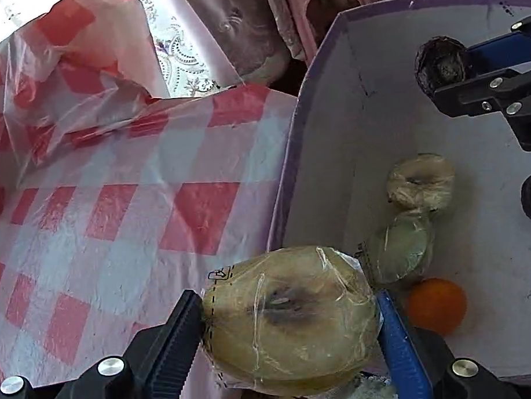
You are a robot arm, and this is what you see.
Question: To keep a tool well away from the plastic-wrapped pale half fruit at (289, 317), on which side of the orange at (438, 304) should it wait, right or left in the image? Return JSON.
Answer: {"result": "right"}

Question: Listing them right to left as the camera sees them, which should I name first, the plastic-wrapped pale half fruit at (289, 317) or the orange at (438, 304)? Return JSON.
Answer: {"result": "the orange"}

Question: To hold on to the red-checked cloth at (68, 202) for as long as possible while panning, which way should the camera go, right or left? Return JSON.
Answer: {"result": "left"}

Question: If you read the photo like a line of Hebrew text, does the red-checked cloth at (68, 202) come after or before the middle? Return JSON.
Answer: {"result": "after"}

